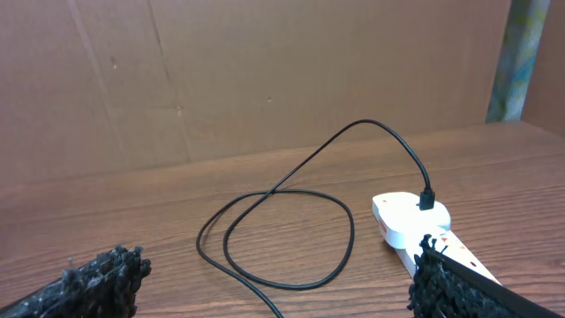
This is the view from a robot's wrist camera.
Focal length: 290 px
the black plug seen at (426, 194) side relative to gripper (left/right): right
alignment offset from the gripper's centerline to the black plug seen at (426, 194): 15 cm right and 9 cm down
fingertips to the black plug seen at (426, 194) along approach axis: 18 cm
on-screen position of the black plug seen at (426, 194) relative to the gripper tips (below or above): above
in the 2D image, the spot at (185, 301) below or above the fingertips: below
